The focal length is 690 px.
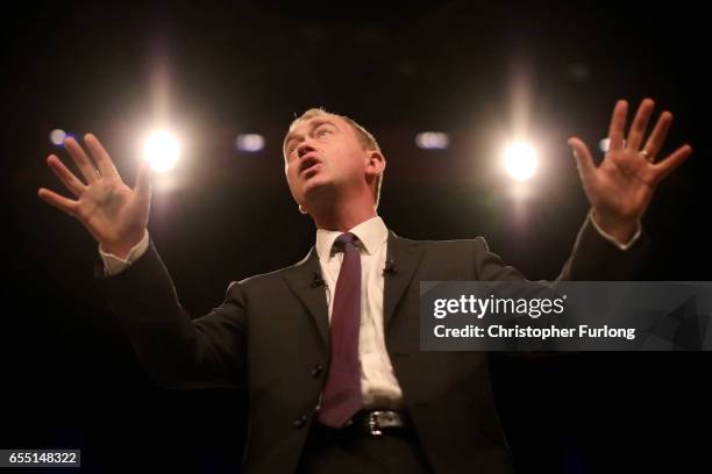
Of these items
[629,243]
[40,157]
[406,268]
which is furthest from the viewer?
[40,157]

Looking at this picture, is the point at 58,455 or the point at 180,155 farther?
the point at 180,155

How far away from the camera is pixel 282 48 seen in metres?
3.12

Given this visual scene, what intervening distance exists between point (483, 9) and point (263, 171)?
126 centimetres

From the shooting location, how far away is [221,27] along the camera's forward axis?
3.04 metres

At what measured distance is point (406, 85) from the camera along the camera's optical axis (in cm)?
326

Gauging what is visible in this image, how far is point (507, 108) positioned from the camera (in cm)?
329

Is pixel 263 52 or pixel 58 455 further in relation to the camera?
pixel 263 52

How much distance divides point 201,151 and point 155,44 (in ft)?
1.78

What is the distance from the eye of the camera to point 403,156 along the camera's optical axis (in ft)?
11.1

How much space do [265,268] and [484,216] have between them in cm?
111

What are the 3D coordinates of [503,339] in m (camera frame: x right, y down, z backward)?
(0.37, 0.26, -1.76)

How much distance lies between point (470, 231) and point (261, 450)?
2007 millimetres

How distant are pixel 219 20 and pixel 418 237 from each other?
1362mm

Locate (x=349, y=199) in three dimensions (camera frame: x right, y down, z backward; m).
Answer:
(-0.02, -0.12, -2.20)

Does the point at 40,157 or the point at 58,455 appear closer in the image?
the point at 58,455

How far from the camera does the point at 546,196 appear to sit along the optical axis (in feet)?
11.1

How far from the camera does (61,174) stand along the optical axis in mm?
1668

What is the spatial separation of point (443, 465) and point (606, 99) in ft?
7.50

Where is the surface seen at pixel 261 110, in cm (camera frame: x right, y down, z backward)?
(-45, -60, -330)

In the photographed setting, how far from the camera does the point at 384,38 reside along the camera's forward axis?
308 centimetres

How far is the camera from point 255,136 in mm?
3332

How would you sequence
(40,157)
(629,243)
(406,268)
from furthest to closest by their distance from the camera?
1. (40,157)
2. (406,268)
3. (629,243)
